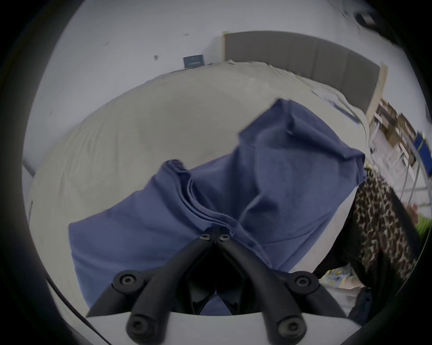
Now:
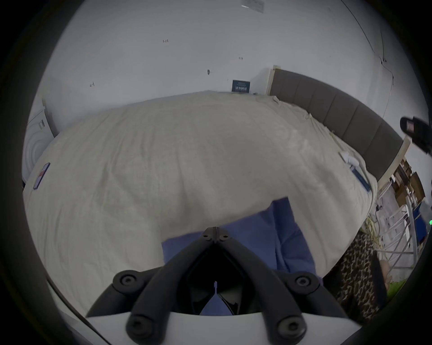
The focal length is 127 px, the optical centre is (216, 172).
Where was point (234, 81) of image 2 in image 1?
[185, 58]
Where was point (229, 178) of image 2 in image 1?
[165, 137]
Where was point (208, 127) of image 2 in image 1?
[151, 101]
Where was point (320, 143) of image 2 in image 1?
[285, 85]
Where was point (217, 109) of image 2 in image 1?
[164, 85]
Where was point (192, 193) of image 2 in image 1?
[124, 167]
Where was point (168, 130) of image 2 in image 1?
[113, 120]
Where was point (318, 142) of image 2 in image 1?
[282, 84]
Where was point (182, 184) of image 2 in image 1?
[117, 162]
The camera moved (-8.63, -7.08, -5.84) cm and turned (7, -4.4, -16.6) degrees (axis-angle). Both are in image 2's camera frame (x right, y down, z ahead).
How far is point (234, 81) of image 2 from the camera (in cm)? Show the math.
Match in image 1: (185, 58)
Lens distortion: too large to triangulate
Estimated depth ≈ 94.1 cm
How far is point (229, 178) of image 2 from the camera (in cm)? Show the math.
Match in image 1: (165, 137)
Lens distortion: small
Without the rotation = (165, 137) rotated by (-7, 4.4, 16.6) degrees = (186, 143)
Parallax in x = 186 - 229 = -43 px
Pixels from centre = 186 - 216 = -30 px
Depth = (focal length × move right - pixels from centre × move ahead) / parallax = (127 × (-8.63) - (-30) × (-5.84)) / (-43) = (-1096.01 - 175.2) / (-43) = -1271.21 / (-43) = 29.6 cm
